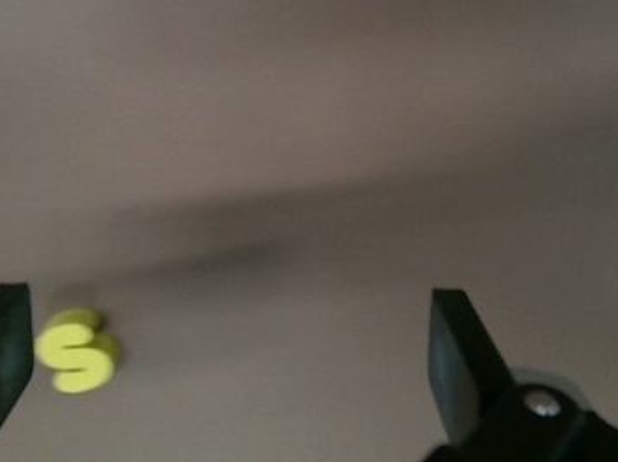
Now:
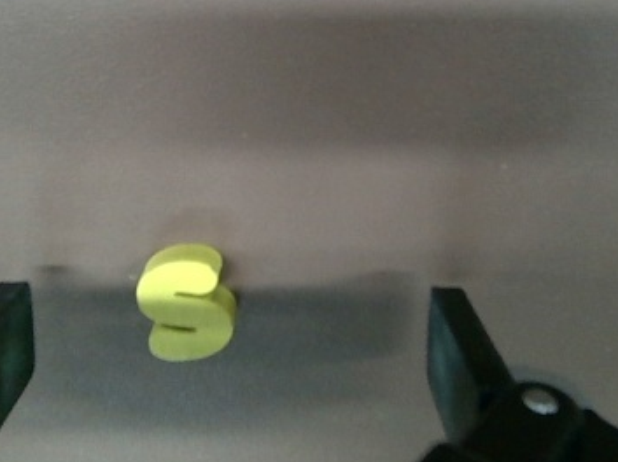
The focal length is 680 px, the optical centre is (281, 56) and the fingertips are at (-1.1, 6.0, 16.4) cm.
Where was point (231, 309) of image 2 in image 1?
[110, 349]
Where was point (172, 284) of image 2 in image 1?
[60, 341]
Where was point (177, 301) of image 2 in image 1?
[67, 352]
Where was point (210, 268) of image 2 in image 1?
[88, 327]
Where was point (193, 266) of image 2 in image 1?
[74, 327]
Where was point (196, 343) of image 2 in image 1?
[85, 378]
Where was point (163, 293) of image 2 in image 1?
[55, 347]
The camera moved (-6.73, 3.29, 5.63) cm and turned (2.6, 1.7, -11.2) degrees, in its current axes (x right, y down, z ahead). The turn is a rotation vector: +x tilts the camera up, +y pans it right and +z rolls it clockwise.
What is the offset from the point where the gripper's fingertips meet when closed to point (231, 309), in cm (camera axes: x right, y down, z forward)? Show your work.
Match in image 1: (110, 349)
Lens distortion: small
Without the rotation = (110, 349) rotated by (-2.6, -1.7, 11.2) degrees = (26, 347)
Parallax in x = 26 - 231 = -205 px
Pixels from centre = 26 - 281 = -255 px
Depth = (focal length * move right - pixels from centre * move ahead) / parallax = (680 * (-6.73) - (-255) * 5.63) / (-205) = (-4576.4 - (-1435.65)) / (-205) = -3140.75 / (-205) = 15.3 cm
Right of the camera = (x - centre x) * depth / focal length = (231 - 281) * 15.3 / 680 = -1.1 cm
Down from the camera = (y - centre y) * depth / focal length = (309 - 56) * 15.3 / 680 = 5.7 cm
From the fingertips = (right, down, depth) - fingertips = (-1.1, 5.7, 15.3) - (-1.1, 6.0, 16.4) = (0.0, -0.3, -1.1) cm
Is that point where the fingertips would close? yes
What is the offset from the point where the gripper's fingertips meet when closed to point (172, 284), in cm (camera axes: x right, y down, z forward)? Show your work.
Match in image 1: (60, 341)
Lens distortion: small
Without the rotation = (60, 341) rotated by (-2.6, -1.7, 11.2) degrees = (-23, 329)
Parallax in x = -23 - 172 = -195 px
Pixels from centre = -23 - 281 = -304 px
Depth = (focal length * move right - pixels from centre * move ahead) / parallax = (680 * (-6.73) - (-304) * 5.63) / (-195) = (-4576.4 - (-1711.52)) / (-195) = -2864.88 / (-195) = 14.7 cm
Right of the camera = (x - centre x) * depth / focal length = (172 - 281) * 14.7 / 680 = -2.4 cm
Down from the camera = (y - centre y) * depth / focal length = (284 - 56) * 14.7 / 680 = 4.9 cm
From the fingertips = (right, down, depth) - fingertips = (-2.4, 4.9, 14.7) - (-1.1, 6.0, 16.4) = (-1.3, -1.1, -1.7) cm
Is that point where the fingertips would close? maybe
